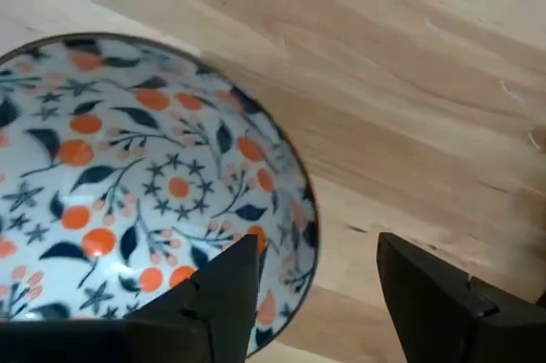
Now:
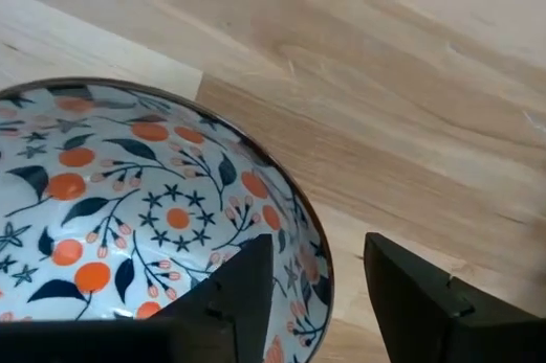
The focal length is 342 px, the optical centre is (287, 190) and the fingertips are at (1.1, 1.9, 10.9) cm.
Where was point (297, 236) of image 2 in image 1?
[288, 197]
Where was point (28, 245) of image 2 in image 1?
[41, 206]
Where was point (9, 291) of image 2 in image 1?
[23, 247]
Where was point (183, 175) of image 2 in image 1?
[184, 144]
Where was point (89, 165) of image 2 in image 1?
[97, 133]
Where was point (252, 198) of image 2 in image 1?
[247, 163]
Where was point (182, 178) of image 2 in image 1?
[183, 147]
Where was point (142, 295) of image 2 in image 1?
[144, 261]
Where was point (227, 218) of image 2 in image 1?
[225, 185]
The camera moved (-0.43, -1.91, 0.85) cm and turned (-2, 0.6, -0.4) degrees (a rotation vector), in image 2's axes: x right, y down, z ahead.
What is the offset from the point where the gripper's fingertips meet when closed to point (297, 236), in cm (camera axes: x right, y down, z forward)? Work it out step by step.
Match in image 1: (288, 197)
Lens distortion: small
Corrected for the turn = (288, 197) rotated by (2, -0.6, 0.4) degrees = (284, 185)
Shift in y = 185 - 236 = -51 px
Pixels from centre = 185 - 190 = -5 px
Depth = (focal length * move down - pixels from centre * move ahead) / shift = (342 * (-1.91) - (-5) * 0.85) / (-51) = (-653.22 - (-4.25)) / (-51) = -648.97 / (-51) = 12.7 cm
Right of the camera = (x - centre x) * depth / focal length = (297 - 287) * 12.7 / 342 = 0.4 cm
Down from the camera = (y - centre y) * depth / focal length = (236 - 190) * 12.7 / 342 = 1.7 cm
From the fingertips = (right, down, depth) - fingertips = (0.4, 1.7, 12.7) - (1.1, 1.9, 10.9) = (-0.7, -0.2, 1.8) cm
Would the fingertips close on that exact spot? no
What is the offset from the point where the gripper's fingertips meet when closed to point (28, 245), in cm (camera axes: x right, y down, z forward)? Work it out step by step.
Match in image 1: (41, 206)
Lens distortion: small
Corrected for the turn = (41, 206) rotated by (2, -0.6, 0.4) degrees = (36, 192)
Shift in y = 192 - 245 = -53 px
Pixels from centre = 192 - 190 = 2 px
Depth = (focal length * move down - pixels from centre * move ahead) / shift = (342 * (-1.91) - 2 * 0.85) / (-53) = (-653.22 - 1.7) / (-53) = -654.92 / (-53) = 12.4 cm
Right of the camera = (x - centre x) * depth / focal length = (28 - 287) * 12.4 / 342 = -9.4 cm
Down from the camera = (y - centre y) * depth / focal length = (245 - 190) * 12.4 / 342 = 2.0 cm
From the fingertips = (right, down, depth) - fingertips = (-9.4, 2.0, 12.4) - (1.1, 1.9, 10.9) = (-10.5, 0.1, 1.5) cm
Would the fingertips close on that exact spot? no
